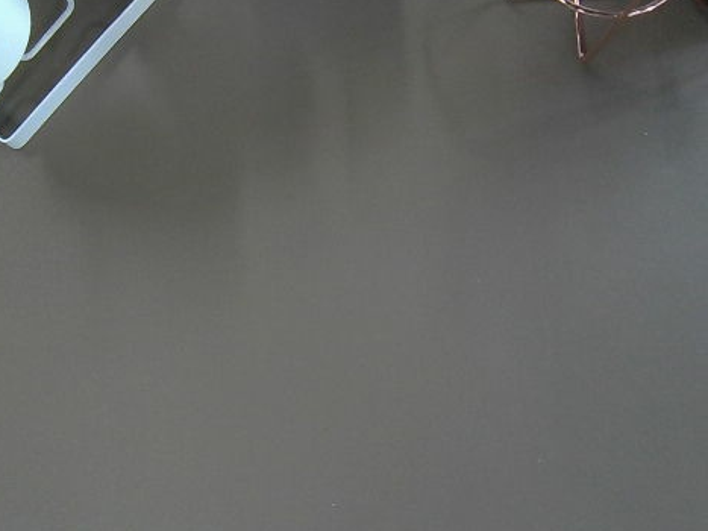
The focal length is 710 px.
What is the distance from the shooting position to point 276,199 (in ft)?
1.284

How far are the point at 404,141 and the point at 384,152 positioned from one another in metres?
0.013

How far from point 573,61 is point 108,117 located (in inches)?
10.44

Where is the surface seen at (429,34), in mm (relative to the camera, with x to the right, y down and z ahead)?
(43, -132, 401)

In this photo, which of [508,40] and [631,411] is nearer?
[631,411]

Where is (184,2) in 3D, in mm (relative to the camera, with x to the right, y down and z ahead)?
(-98, -152, 407)

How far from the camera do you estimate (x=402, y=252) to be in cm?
38.7

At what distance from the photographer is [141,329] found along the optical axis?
1.261 ft

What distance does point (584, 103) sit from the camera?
39.5cm

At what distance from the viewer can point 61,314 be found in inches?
15.20

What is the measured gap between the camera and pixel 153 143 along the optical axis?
39.7 centimetres

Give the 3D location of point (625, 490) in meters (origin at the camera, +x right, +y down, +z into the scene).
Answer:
(0.141, 0.117, 0.370)

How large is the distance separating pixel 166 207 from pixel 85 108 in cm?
7.5

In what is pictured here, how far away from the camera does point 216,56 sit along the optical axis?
1.319 feet

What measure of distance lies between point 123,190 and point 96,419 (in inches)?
4.98

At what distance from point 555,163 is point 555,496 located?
179 mm

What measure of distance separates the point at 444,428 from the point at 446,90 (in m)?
0.186

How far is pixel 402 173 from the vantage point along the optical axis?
392mm

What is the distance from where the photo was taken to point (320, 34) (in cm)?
40.2
